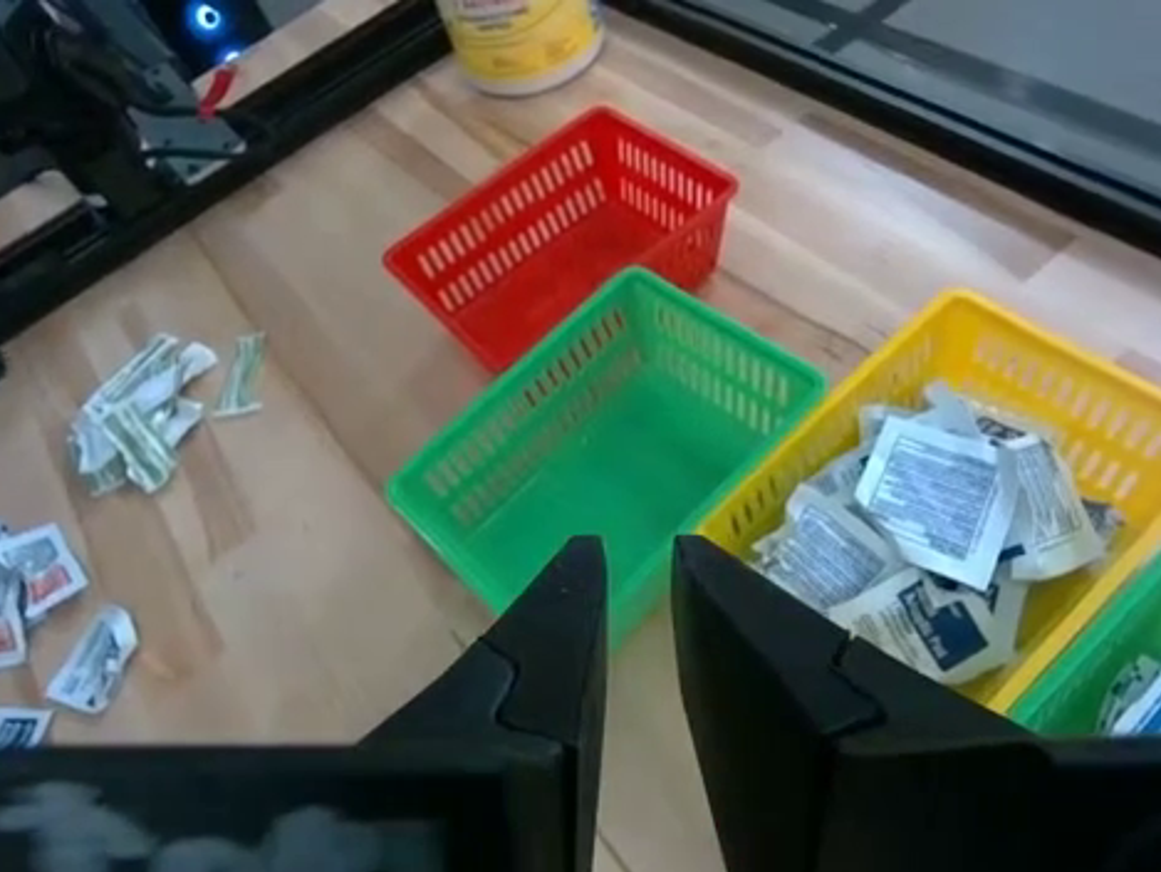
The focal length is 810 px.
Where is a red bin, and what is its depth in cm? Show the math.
Position in the image: (607, 201)
Edge pixels: (453, 331), (696, 159)
Size in the image = sqrt((696 - 453)^2 + (331 - 159)^2) = 298 px
True size: about 15.9 cm
Distance from the camera = focal length * true size / size in the image = 810 * 15.9 / 298 = 43.2 cm
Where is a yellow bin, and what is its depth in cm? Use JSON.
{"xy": [1144, 447], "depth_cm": 29.1}
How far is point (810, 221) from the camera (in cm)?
44.0
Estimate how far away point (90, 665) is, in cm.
38.6
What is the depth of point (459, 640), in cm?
35.2
